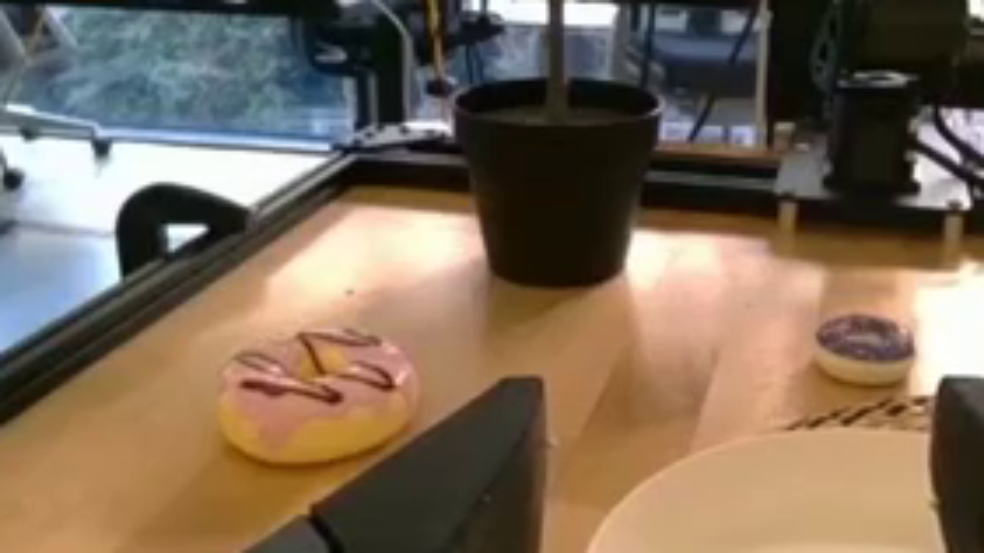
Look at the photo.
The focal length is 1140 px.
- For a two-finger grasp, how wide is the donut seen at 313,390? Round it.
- 7cm.
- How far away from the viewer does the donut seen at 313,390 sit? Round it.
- 43cm.
